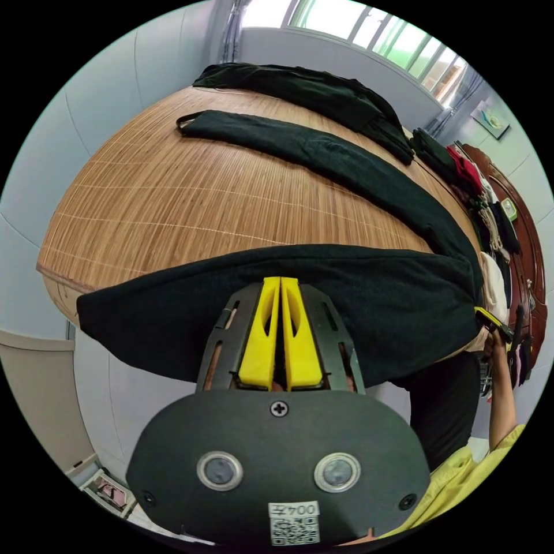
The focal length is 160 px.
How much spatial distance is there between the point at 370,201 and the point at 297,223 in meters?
0.202

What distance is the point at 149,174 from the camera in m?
0.215

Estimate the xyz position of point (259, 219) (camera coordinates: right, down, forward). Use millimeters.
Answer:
(-27, -95, 232)

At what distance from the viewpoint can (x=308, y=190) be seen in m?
0.270

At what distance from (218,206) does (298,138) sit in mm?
273

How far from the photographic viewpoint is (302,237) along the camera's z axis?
0.238 meters

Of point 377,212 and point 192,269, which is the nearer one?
point 192,269

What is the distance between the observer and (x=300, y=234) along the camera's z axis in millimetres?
239

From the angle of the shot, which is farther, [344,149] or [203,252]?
[344,149]

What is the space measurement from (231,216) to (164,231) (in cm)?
10.4

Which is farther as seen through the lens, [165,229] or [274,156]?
[274,156]

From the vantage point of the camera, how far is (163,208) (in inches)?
8.07

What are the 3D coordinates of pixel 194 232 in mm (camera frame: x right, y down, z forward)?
(-119, -71, 206)

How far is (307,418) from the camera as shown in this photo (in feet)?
0.144

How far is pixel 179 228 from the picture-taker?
20.3 cm

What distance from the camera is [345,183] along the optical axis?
11.49 inches

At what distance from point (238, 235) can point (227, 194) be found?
0.269 feet

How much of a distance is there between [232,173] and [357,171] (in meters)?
0.278

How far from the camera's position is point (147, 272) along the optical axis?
0.177m

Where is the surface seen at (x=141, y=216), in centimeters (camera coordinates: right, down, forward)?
(-22.1, -10.7, 19.4)

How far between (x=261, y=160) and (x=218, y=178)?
10.0cm
